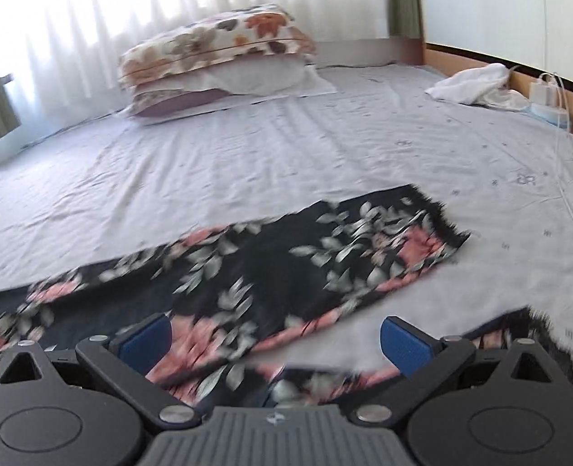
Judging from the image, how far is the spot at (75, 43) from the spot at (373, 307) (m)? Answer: About 1.801 meters apart.
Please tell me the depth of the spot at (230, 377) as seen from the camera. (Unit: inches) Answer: About 11.2 inches.
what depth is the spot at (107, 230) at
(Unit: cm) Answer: The depth is 54.8 centimeters.
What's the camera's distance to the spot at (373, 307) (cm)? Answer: Close to 34.3 centimeters.
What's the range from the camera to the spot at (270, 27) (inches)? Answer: I'd say 40.0 inches.
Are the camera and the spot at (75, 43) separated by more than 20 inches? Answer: Yes.
